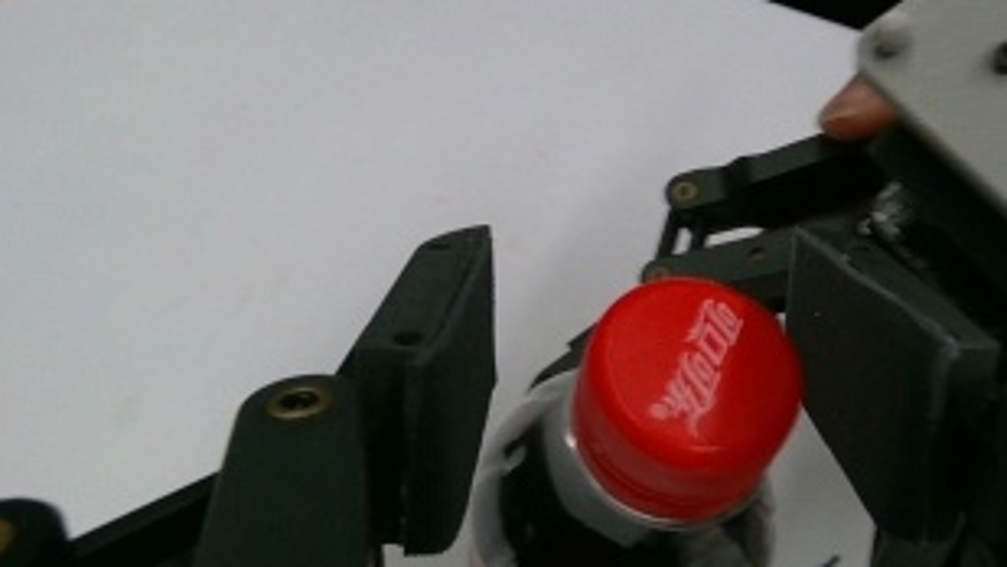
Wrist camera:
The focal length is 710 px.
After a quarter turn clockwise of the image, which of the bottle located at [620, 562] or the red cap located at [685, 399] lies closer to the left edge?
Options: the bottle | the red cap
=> the bottle
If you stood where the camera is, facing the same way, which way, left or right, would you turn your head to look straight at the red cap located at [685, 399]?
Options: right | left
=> right
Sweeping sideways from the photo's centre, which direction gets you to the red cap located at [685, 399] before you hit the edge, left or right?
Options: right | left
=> right
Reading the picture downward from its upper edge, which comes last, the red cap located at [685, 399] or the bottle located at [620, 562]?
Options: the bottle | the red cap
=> the bottle
